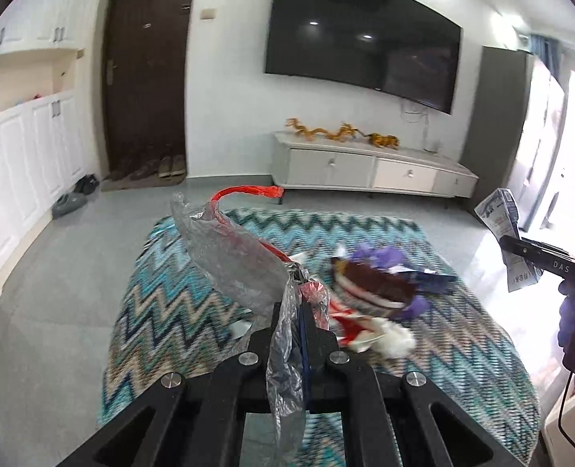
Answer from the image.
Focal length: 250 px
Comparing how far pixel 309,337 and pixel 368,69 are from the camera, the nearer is pixel 309,337.
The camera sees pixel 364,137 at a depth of 165 cm.
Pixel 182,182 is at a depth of 173 cm.
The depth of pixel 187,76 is 125 cm.
